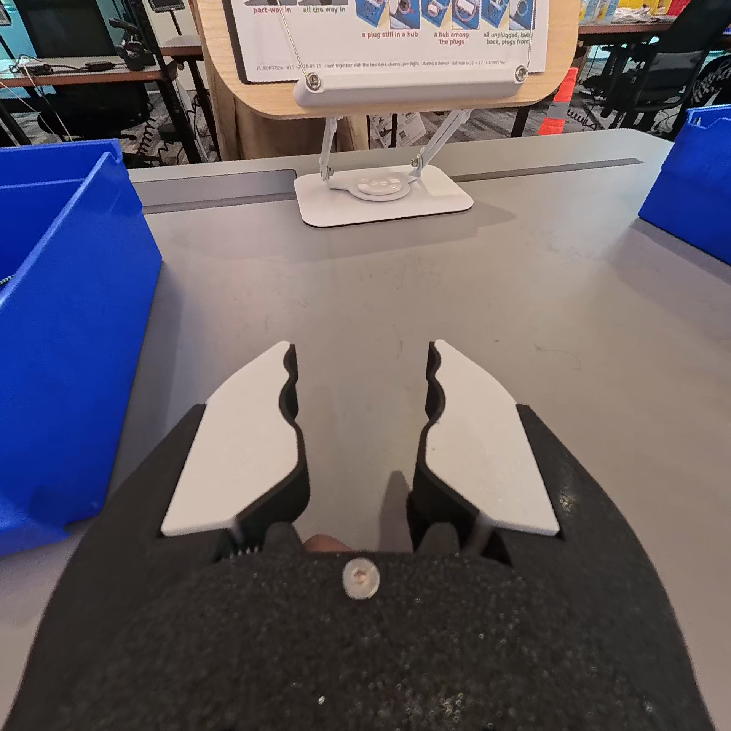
### Say the depth of the instruction sheet at (387, 51). Measure in mm.
266 millimeters

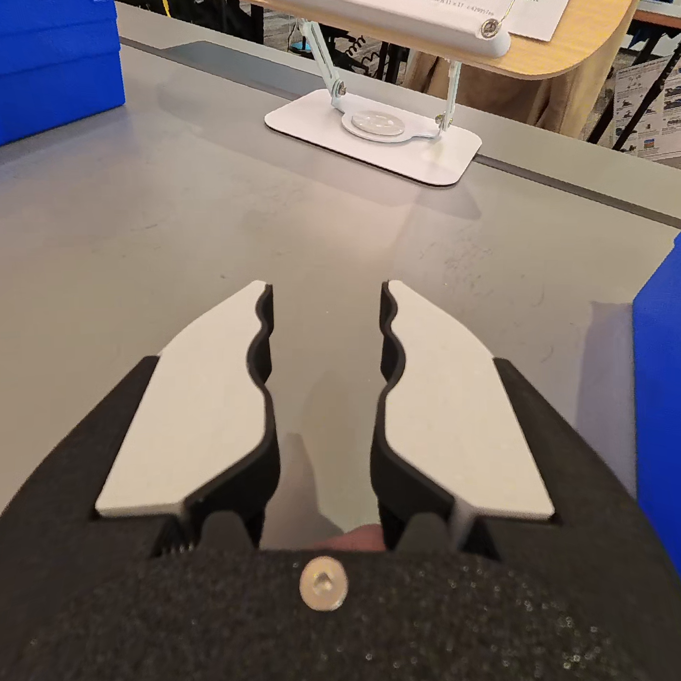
### Say the depth of the bare grey counter at (116, 277). Measure in mm.
240 millimeters

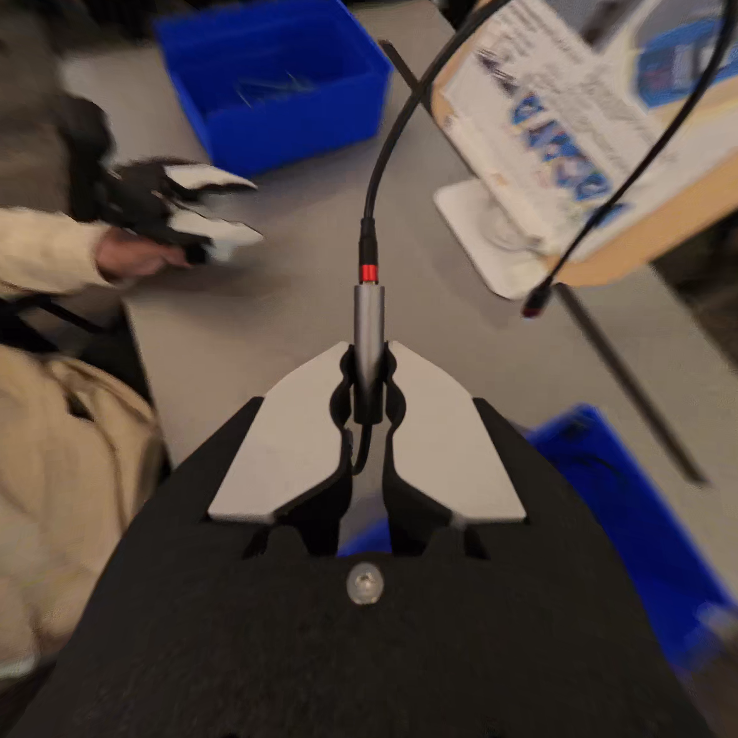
### Say the depth of the red-ringed plug at (367, 272). Measure in mm.
114 millimeters

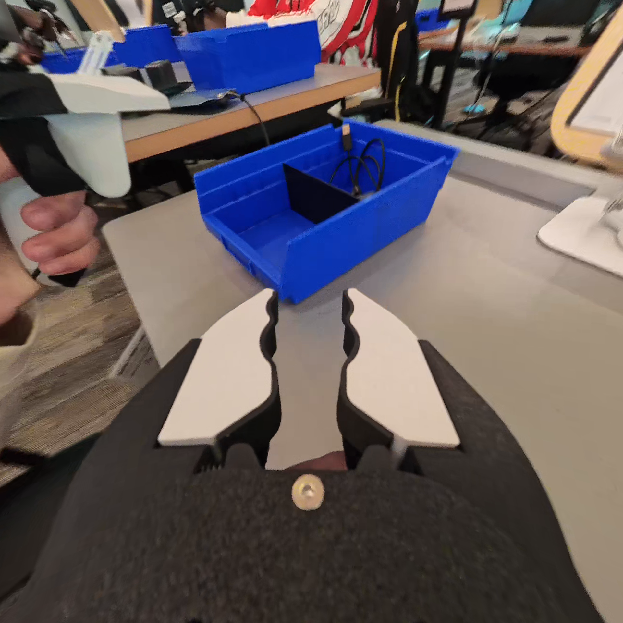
### Say the depth of the divider at (310, 195). Measure in mm.
397 millimeters

